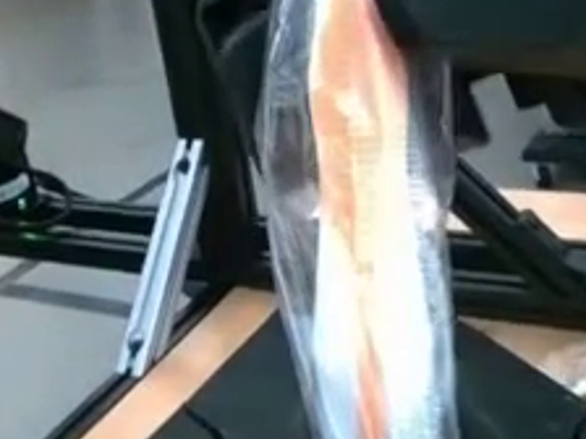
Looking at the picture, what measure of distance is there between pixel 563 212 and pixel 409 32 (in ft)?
1.740

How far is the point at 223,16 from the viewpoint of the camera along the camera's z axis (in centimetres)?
22.2

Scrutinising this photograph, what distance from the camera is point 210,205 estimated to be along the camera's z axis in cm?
55.9

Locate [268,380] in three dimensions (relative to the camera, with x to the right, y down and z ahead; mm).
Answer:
(-2, 15, 81)

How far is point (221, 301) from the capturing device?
56.6cm

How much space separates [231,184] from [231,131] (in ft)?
0.118

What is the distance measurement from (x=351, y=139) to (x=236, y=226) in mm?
472

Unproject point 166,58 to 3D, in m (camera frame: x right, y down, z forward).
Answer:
(-0.080, -0.102, 0.526)

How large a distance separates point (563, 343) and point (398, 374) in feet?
1.352

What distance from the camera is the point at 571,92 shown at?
17.2 centimetres

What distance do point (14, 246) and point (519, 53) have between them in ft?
2.042

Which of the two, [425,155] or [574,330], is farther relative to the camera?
[574,330]

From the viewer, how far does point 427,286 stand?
0.290ft

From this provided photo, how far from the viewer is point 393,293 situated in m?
0.087

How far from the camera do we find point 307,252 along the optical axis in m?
0.090

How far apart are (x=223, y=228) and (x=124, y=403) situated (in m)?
0.141

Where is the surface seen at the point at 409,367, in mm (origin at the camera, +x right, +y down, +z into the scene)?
(11, 14, 83)

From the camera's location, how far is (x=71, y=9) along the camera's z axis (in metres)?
4.825

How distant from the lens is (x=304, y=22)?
0.100 m
